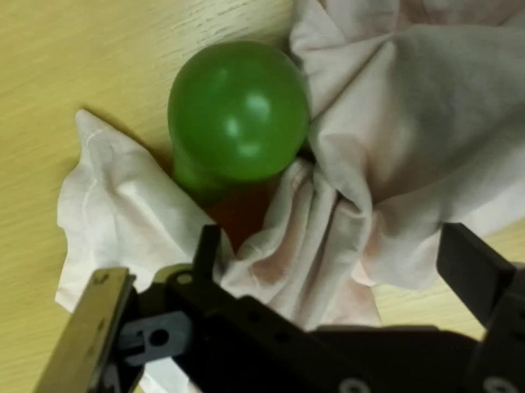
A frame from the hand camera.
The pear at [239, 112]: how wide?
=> 2.4 inches
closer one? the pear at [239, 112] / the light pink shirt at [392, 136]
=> the pear
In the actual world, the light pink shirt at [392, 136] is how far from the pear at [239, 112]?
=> 3.1 inches
